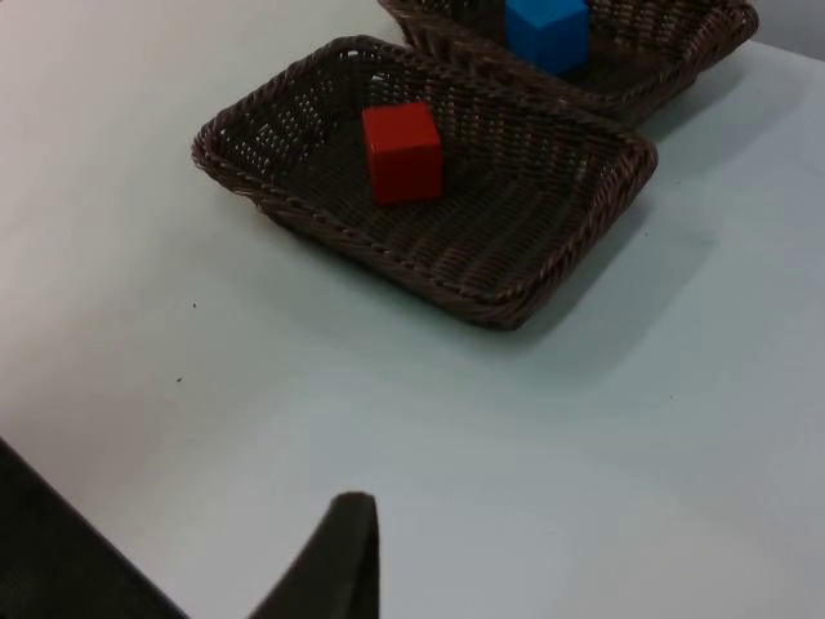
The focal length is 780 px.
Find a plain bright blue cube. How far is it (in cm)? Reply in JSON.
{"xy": [548, 31], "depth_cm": 62.8}
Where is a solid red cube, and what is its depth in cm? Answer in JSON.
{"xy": [402, 138], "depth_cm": 54.7}
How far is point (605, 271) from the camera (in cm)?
53.6
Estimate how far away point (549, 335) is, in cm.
50.1
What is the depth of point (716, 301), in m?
0.511
